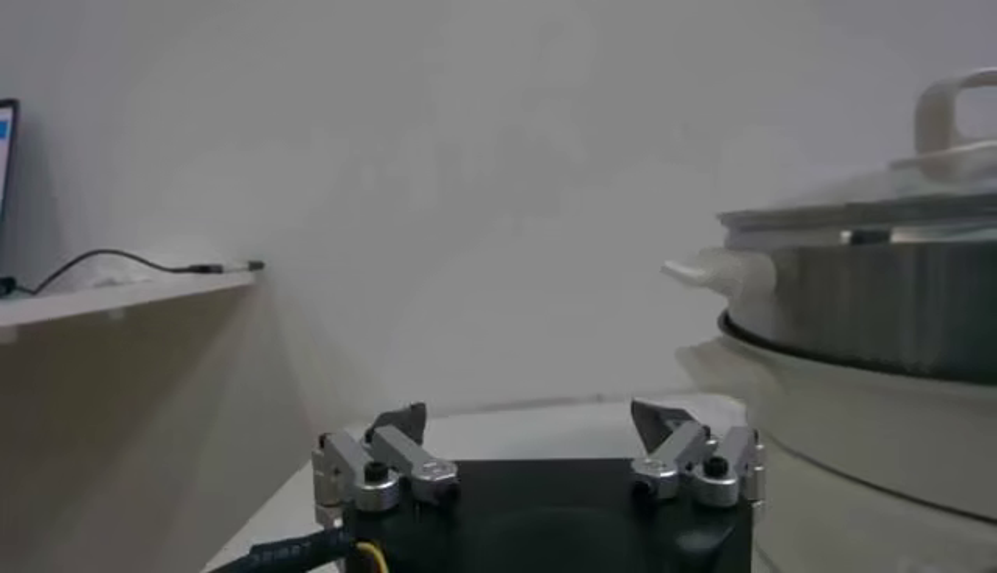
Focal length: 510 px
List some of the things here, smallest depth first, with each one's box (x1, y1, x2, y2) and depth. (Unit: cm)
- white electric cooking pot: [664, 69, 997, 528]; 22.3 cm
- white wall shelf: [0, 272, 255, 344]; 35.9 cm

